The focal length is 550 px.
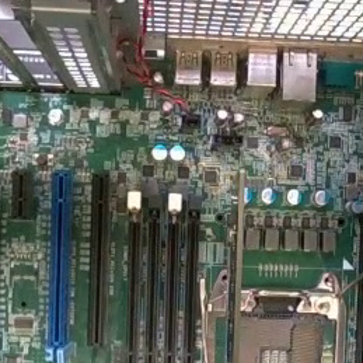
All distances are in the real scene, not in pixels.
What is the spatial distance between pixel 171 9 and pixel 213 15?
0.02 metres

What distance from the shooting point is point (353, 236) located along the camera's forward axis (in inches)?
11.72

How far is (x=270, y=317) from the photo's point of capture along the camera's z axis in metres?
0.29

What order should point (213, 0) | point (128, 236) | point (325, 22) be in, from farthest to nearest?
1. point (128, 236)
2. point (325, 22)
3. point (213, 0)

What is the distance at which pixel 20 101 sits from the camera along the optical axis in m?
0.30

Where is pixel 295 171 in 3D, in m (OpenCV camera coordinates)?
(0.061, -0.005, 0.299)

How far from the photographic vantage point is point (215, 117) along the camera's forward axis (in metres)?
0.29

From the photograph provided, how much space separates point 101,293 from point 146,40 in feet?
0.42

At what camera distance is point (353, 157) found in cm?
30.2

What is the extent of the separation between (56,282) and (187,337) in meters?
0.07

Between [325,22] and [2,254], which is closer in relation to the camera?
[325,22]

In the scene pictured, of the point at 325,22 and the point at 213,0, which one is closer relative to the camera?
the point at 213,0

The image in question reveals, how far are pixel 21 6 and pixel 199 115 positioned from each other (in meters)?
0.11

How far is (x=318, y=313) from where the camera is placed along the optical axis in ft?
0.95

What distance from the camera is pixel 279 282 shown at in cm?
29.4

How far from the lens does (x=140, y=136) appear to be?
298 millimetres

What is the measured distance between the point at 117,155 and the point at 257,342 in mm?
125

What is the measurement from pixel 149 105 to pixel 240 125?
0.05 meters

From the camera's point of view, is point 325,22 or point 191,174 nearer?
point 325,22

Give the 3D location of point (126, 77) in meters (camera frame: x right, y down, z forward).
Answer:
(-0.029, -0.054, 0.297)

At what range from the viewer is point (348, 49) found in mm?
275

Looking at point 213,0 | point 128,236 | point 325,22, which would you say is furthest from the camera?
point 128,236

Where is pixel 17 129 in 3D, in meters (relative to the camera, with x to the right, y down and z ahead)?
(-0.086, -0.027, 0.296)
